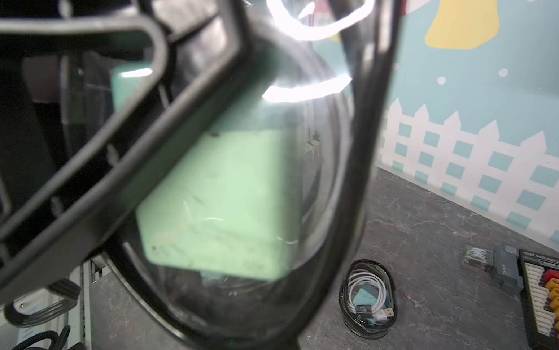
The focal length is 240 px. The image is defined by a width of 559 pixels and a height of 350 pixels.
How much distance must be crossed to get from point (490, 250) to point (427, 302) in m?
0.15

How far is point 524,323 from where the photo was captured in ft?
1.18

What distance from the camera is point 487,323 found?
36.5 centimetres

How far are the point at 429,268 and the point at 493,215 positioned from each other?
0.21m

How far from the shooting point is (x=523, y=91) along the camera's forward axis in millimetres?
413

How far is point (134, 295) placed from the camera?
0.06 m

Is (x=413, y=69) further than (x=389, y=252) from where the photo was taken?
Yes

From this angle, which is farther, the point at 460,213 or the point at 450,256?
the point at 460,213

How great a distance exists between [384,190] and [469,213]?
15.7cm

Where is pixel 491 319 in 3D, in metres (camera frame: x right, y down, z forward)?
(0.302, 0.194, 0.367)

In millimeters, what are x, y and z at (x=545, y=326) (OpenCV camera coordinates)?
(346, 185, 340)

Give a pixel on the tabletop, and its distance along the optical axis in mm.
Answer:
(428,230), 491 mm

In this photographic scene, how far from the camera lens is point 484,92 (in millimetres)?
451

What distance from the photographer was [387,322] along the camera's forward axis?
1.153ft

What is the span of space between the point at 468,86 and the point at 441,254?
11.30 inches

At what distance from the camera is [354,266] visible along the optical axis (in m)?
0.42

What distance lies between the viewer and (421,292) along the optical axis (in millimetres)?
409

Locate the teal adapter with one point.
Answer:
(507, 268)

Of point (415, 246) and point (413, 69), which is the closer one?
point (415, 246)

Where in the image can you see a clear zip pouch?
(313,192)
